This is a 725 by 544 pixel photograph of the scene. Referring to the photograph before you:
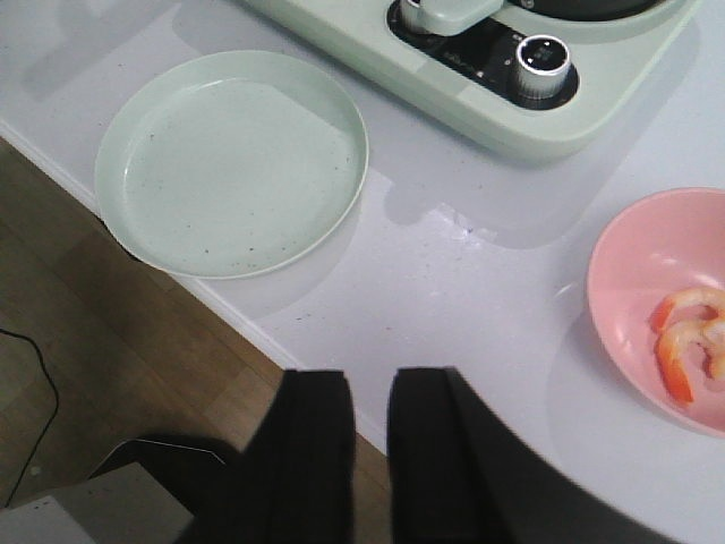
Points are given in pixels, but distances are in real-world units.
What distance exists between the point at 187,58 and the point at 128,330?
896 millimetres

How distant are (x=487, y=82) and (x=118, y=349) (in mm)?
1070

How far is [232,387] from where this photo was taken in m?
1.146

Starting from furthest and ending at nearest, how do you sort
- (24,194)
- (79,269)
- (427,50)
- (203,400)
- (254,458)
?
(24,194) > (79,269) > (203,400) > (427,50) > (254,458)

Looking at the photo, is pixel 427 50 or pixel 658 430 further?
pixel 427 50

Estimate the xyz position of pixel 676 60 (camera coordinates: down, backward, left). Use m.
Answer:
(-0.152, -0.431, -0.243)

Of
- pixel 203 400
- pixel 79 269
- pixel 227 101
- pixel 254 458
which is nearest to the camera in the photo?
pixel 254 458

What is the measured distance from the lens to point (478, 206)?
38.0 centimetres

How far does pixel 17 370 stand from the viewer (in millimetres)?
1177

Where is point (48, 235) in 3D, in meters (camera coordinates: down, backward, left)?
(-0.056, -1.319, 0.729)

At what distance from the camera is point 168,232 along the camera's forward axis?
37.2 centimetres

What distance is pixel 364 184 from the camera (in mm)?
390

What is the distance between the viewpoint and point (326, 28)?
38.2cm

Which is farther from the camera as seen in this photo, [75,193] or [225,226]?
[75,193]

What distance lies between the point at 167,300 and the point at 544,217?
1.025m

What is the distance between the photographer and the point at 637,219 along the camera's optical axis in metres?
0.313

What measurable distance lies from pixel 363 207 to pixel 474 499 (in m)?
0.310

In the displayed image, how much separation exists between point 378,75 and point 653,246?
204 millimetres

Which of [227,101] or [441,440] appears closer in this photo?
[441,440]

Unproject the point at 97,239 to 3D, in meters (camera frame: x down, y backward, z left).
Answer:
(-0.045, -1.308, 0.608)

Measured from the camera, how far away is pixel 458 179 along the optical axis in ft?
1.280

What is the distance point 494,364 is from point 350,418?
0.823ft

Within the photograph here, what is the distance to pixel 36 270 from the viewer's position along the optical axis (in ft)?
4.196
